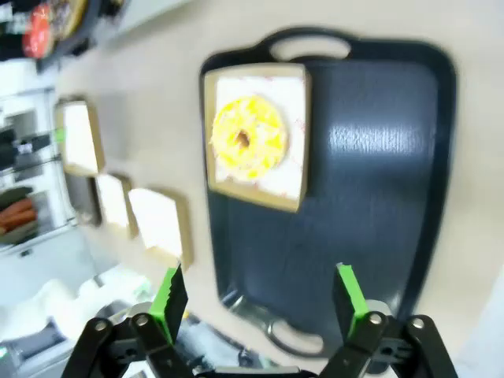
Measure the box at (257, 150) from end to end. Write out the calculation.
Real span: about 15.1 cm
Edge pixels: (257, 64), (257, 203)
Span in pixels = 203 - 64 = 139 px
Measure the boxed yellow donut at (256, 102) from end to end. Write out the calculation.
Real span: about 15.1 cm
Edge pixels: (257, 64), (257, 203)
Span in pixels = 203 - 64 = 139 px
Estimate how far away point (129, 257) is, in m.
0.69
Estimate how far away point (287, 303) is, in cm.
38.7
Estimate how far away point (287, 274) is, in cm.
36.9
